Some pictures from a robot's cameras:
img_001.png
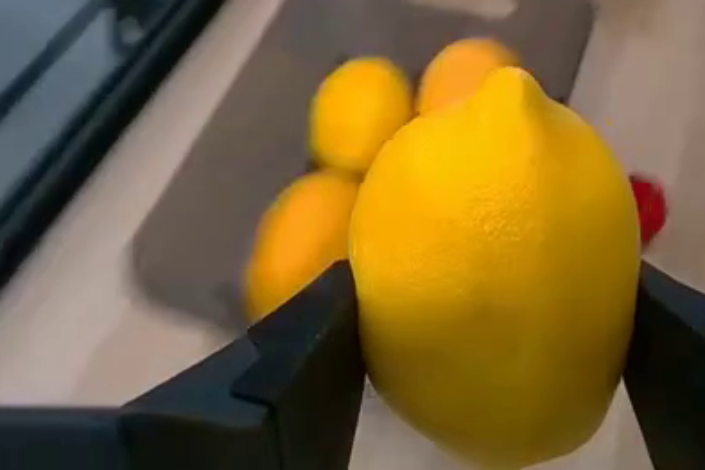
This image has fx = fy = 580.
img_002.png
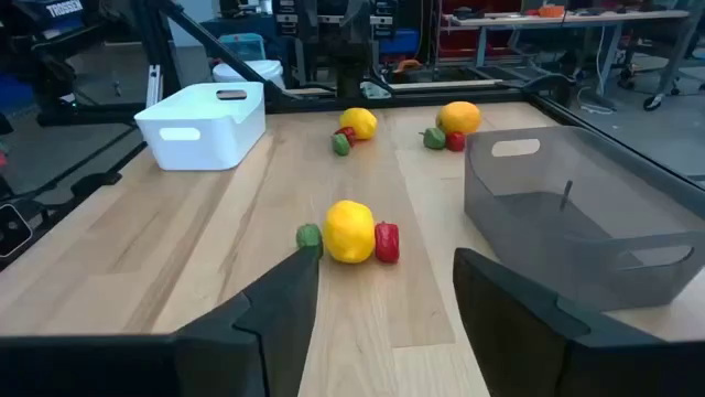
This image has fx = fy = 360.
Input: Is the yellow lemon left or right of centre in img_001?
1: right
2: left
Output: 1
